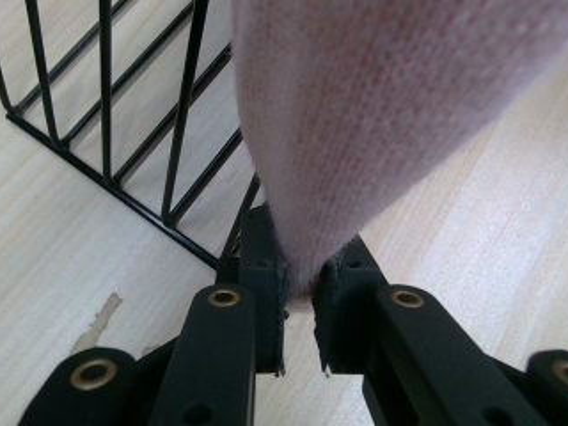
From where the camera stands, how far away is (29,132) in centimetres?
17.7

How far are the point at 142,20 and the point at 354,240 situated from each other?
18.0 centimetres

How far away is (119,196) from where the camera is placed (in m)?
0.171

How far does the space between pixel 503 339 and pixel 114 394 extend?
0.170 meters

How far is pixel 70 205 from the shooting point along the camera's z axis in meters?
0.171

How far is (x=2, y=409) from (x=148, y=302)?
2.76 inches

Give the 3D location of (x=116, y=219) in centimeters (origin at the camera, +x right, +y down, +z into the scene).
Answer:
(-7.7, 0.3, 17.1)

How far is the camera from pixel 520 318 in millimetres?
174

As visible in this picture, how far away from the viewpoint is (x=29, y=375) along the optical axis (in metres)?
0.151

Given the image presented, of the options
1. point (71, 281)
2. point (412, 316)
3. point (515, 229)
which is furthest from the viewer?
point (515, 229)

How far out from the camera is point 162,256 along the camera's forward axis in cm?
16.8

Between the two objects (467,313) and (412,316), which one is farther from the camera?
(467,313)

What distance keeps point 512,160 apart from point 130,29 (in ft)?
0.675

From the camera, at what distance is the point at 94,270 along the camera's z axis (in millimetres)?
164

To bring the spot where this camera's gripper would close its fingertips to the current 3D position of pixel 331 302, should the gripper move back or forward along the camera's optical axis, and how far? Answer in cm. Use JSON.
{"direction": "back", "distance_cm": 3.3}

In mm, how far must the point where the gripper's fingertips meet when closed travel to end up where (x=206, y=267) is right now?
67

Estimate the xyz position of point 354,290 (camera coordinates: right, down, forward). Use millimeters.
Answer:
(14, 16, 80)

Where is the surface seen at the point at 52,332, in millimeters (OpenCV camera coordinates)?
(-98, 51, 156)

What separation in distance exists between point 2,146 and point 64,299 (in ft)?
0.272

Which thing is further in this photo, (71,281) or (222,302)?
(71,281)

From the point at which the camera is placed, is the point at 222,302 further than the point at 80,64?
No

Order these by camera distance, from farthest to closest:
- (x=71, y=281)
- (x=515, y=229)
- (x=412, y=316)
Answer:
1. (x=515, y=229)
2. (x=71, y=281)
3. (x=412, y=316)

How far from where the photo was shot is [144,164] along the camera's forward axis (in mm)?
180

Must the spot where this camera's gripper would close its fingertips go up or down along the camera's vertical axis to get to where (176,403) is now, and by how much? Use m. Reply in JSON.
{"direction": "down", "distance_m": 0.017}

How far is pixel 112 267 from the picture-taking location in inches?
6.50

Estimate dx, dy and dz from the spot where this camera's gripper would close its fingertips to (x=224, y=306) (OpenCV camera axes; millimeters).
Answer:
(-13, 10, -44)
